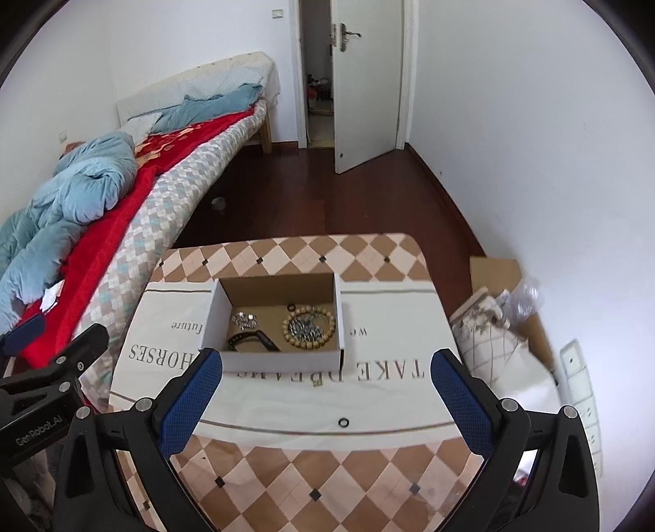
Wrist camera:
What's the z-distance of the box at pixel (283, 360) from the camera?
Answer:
292 millimetres
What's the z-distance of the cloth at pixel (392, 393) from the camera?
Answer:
307 millimetres
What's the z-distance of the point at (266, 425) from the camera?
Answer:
281 millimetres
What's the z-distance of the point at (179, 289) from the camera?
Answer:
433 millimetres
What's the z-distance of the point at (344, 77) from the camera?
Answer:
1169 millimetres
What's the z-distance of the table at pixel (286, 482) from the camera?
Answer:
230 millimetres
